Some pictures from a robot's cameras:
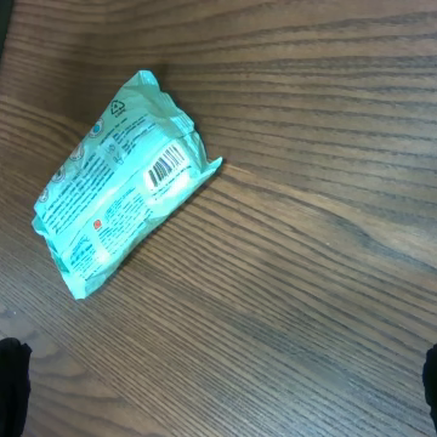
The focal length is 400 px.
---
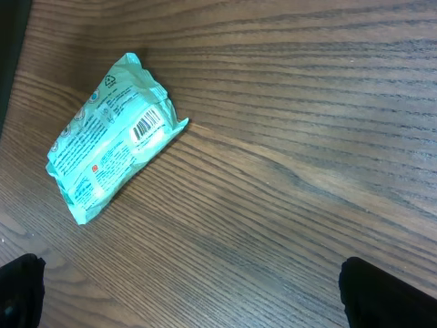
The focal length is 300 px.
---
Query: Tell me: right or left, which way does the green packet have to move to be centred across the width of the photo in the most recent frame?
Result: Right
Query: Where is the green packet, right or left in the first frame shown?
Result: Left
